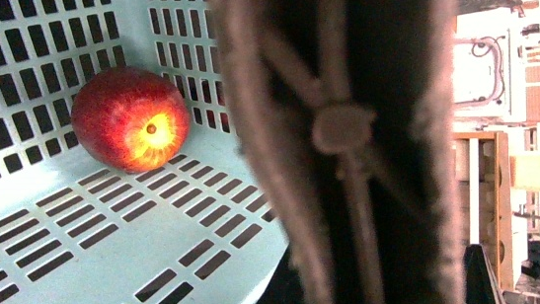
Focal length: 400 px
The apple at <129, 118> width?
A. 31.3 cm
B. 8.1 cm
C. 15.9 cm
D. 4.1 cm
B
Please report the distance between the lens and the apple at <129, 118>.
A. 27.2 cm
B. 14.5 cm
A
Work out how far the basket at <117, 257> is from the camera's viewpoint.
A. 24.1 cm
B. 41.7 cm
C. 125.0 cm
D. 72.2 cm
A
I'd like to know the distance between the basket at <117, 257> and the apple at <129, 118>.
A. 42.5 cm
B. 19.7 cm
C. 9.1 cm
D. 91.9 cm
C
